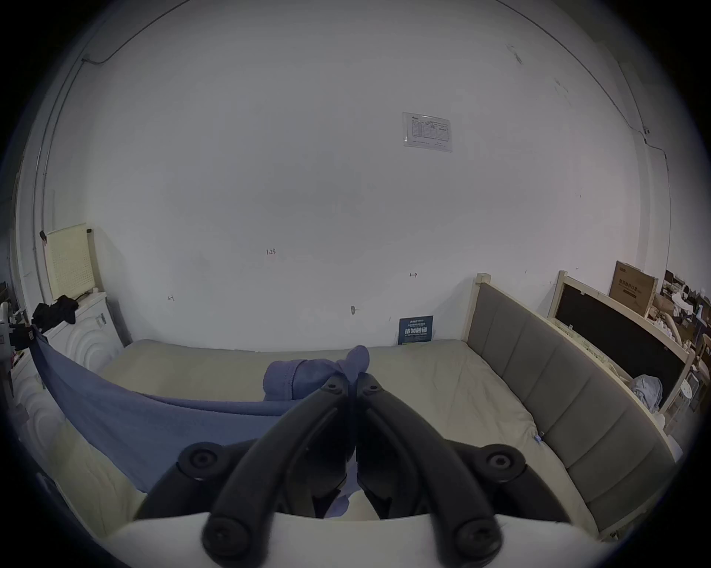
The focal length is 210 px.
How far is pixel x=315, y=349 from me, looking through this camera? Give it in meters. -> Somewhere near 0.985 m.
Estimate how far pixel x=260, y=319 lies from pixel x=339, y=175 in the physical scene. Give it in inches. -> Somewhere around 28.3 in.
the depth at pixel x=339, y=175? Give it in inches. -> I'd estimate 29.2 in.
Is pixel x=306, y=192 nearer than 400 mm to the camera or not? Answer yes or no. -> No
